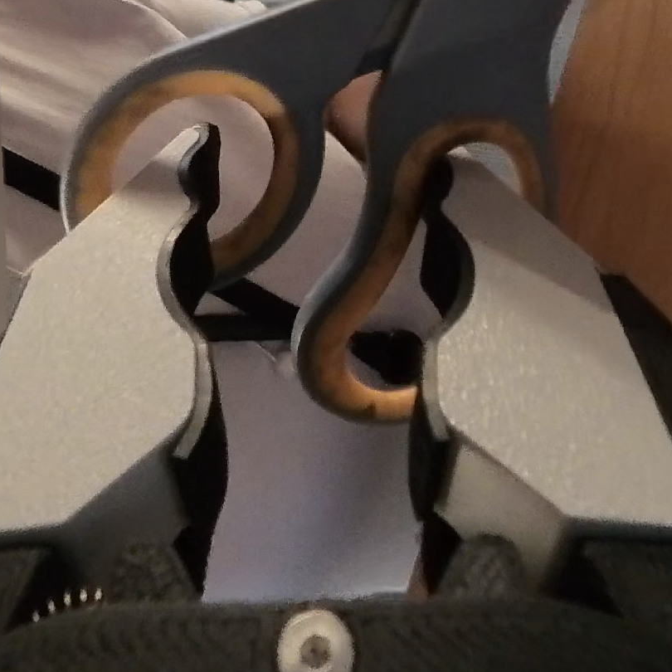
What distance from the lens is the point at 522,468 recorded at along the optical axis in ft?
0.236

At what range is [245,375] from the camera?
1.305 feet

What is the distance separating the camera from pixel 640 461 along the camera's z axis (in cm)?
7.3

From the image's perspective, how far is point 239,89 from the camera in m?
0.106

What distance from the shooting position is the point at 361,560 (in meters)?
0.452

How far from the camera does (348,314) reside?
0.124 m
